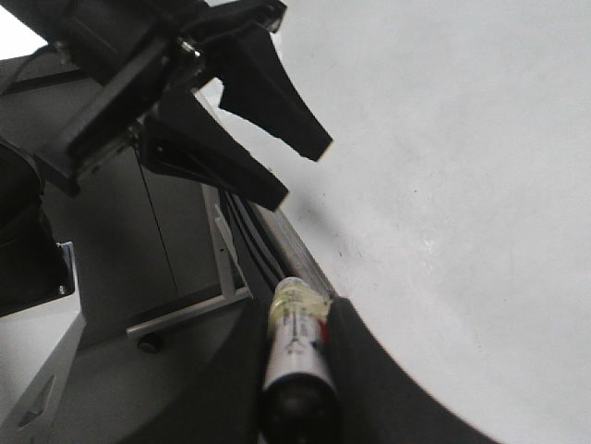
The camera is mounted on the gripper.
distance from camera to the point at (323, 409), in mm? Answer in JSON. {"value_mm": 79}
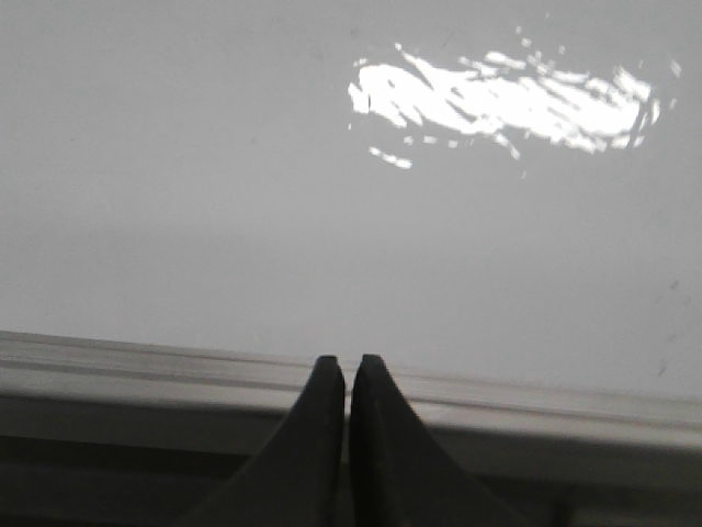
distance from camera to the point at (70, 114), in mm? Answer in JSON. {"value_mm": 186}
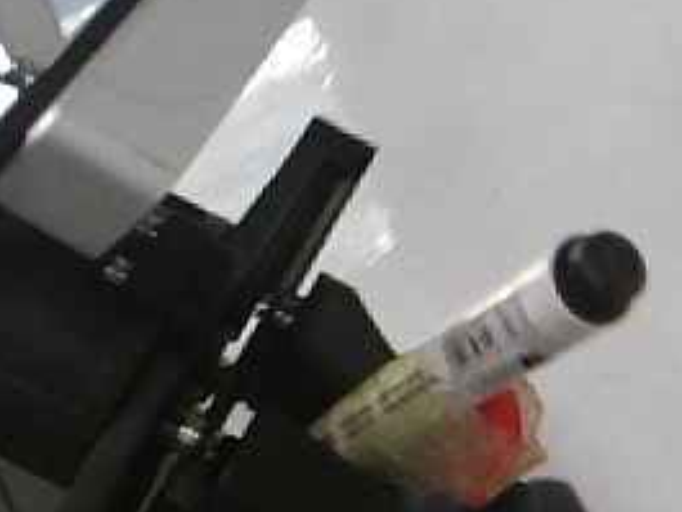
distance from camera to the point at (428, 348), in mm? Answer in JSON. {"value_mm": 270}
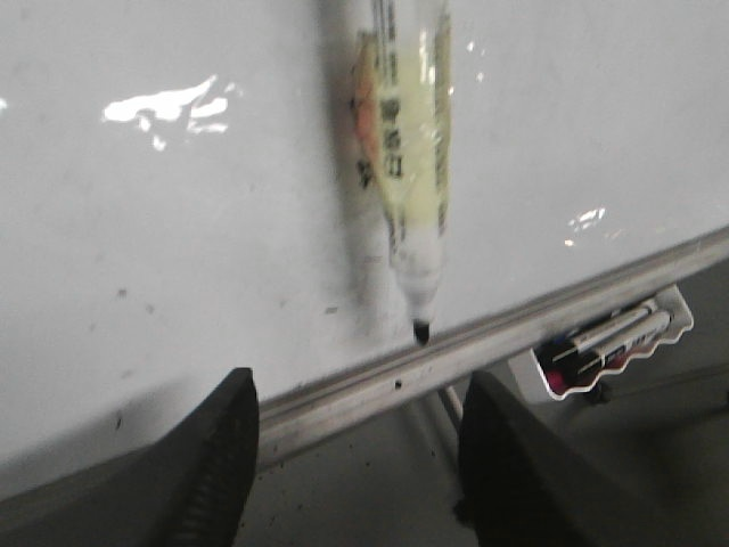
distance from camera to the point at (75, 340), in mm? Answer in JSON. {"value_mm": 112}
